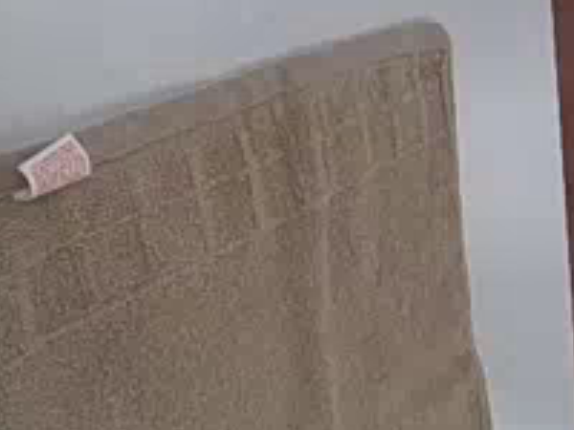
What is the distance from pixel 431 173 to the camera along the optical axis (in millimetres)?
412

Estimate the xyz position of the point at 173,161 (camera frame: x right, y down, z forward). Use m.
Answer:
(-0.050, -0.023, 0.268)

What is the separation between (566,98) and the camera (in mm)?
2703

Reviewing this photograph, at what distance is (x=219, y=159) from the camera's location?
28.7 centimetres

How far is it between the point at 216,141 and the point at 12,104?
3.80 inches

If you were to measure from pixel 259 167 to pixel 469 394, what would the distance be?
0.854ft

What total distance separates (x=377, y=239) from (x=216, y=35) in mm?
155

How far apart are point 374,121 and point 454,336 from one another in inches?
6.66

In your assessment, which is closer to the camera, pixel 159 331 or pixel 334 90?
pixel 159 331

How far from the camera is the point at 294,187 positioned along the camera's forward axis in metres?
0.323

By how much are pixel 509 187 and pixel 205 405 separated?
11.96 inches

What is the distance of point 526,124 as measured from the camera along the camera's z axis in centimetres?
50.6

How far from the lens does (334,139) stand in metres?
0.342

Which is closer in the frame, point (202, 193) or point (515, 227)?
point (202, 193)

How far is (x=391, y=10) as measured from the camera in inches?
14.95

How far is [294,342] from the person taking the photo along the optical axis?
1.089 ft

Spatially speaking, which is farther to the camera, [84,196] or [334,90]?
[334,90]

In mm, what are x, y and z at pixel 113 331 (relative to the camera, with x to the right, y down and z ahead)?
(-73, 49, 252)

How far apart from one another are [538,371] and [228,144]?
1.256ft

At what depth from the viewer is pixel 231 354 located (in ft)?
0.987

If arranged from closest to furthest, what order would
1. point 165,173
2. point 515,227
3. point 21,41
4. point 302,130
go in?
point 21,41 → point 165,173 → point 302,130 → point 515,227

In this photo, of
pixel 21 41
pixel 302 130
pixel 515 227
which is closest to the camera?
pixel 21 41

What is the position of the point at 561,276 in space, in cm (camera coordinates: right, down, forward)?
(22.1, 5.1, 56.7)
